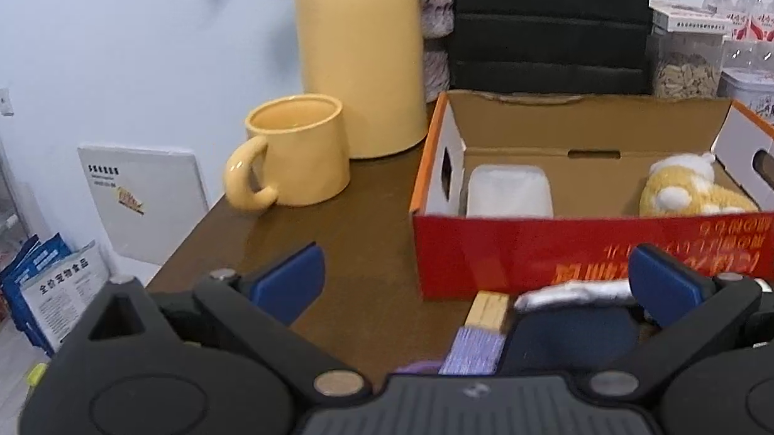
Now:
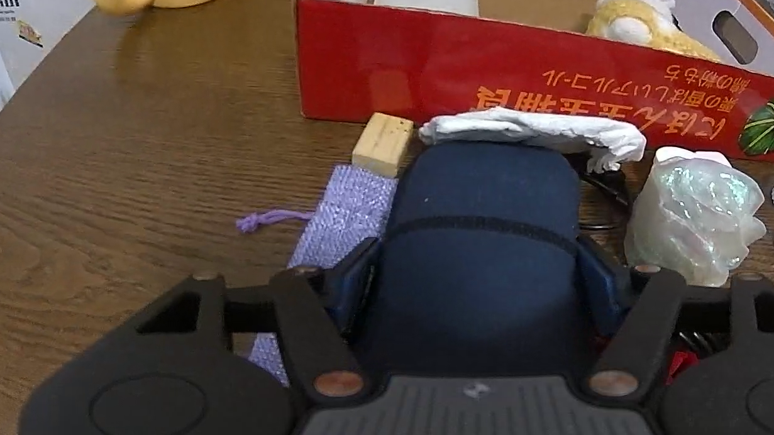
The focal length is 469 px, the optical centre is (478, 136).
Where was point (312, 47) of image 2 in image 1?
[428, 248]
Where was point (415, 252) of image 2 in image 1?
hidden
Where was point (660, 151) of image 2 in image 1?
hidden
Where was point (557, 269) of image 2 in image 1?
hidden
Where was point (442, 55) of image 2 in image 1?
[526, 247]
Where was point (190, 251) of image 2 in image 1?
hidden
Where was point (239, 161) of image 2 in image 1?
[375, 333]
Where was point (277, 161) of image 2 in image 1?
[406, 333]
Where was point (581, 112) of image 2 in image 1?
hidden
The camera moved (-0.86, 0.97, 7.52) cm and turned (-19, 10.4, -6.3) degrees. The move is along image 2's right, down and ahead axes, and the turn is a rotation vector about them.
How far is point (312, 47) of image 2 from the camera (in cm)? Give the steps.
Same point in image 1: (428, 248)
Lens distortion: too large to triangulate
Depth by eye ≈ 20.2 cm
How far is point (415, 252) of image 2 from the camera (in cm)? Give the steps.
Same point in image 1: hidden, so can't triangulate
Depth by eye ≈ 12.8 cm
